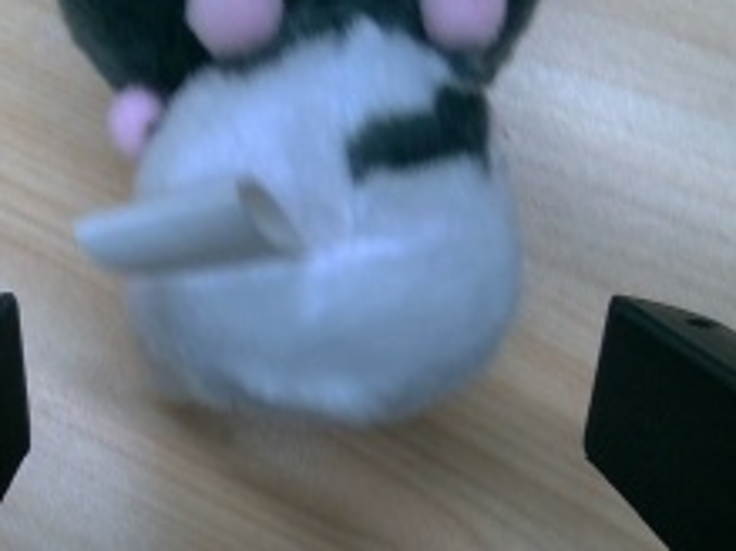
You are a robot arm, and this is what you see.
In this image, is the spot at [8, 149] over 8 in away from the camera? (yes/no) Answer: No
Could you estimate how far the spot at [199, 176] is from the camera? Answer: 3.1 in
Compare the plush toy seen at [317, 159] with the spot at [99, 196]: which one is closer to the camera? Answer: The plush toy seen at [317, 159]
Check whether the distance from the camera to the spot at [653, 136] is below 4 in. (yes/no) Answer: No
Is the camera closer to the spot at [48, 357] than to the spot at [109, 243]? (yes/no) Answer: No
